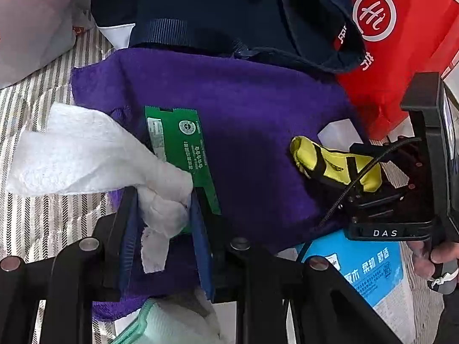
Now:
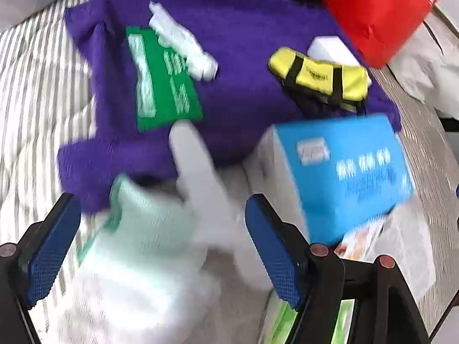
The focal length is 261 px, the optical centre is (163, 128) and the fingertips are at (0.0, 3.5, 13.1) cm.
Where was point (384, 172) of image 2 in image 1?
[381, 269]
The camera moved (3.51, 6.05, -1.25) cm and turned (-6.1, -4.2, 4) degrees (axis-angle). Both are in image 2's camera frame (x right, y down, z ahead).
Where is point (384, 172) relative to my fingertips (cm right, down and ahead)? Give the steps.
Match in image 1: (381, 269)
Lens distortion: too large to triangulate
Depth ≈ 15.1 cm
Right of the camera ≈ 17.7 cm
Down from the camera ≈ 3.5 cm
From the fingertips = (right, down, depth) − fingertips = (17.7, 3.5, 15.1) − (0.0, 3.5, 13.1) = (17.7, 0.0, 2.0) cm
Between the fingers? no
